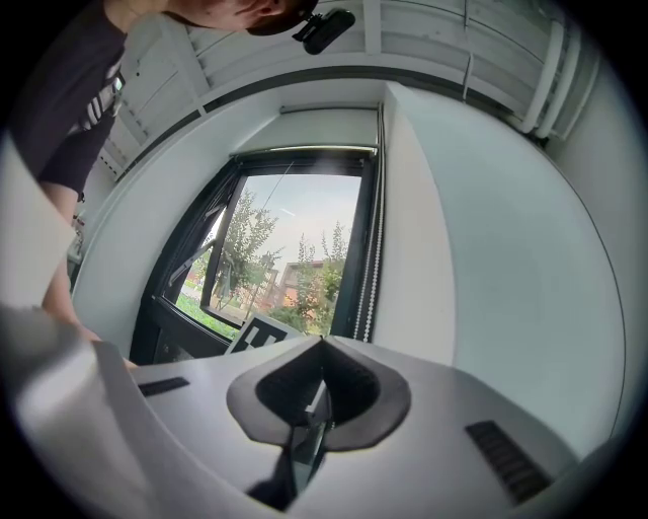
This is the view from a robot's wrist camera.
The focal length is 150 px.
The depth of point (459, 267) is 2.6 in.
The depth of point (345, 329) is 11.7 in.
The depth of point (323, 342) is 3.9 in.
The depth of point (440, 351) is 2.9 in.
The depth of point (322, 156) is 22.5 in.
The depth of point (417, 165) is 5.4 in.
